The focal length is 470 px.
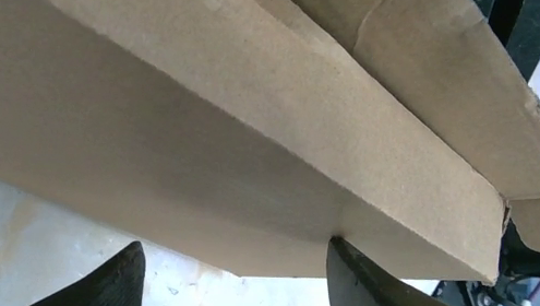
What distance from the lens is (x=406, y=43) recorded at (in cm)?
10.4

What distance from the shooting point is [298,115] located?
0.318ft

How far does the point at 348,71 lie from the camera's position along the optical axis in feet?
0.351

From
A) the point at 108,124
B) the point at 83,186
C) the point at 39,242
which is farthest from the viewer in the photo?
the point at 39,242

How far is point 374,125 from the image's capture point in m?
0.113

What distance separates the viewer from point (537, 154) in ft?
0.429

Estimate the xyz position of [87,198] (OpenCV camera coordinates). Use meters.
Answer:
(-0.068, 0.017, 0.172)

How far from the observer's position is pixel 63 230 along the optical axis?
0.195 meters

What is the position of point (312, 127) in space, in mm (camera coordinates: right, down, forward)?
(9, -5, 100)

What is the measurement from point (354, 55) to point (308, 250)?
3.10 inches

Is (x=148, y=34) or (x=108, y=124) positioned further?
(x=108, y=124)

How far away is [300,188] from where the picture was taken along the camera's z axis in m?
0.112

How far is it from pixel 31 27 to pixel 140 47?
19mm

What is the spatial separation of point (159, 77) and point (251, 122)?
1.9 centimetres

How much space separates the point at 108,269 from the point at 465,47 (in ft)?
0.309

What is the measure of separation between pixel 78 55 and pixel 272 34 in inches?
1.43

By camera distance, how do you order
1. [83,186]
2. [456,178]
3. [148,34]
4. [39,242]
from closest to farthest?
[148,34], [456,178], [83,186], [39,242]

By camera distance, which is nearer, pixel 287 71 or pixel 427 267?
pixel 287 71

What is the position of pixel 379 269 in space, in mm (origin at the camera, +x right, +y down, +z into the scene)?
(27, 29, 118)

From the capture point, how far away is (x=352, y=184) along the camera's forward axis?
0.354 ft

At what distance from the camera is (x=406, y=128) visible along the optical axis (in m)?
0.121

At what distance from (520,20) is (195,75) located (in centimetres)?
7.1

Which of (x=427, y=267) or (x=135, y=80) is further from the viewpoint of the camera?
(x=427, y=267)
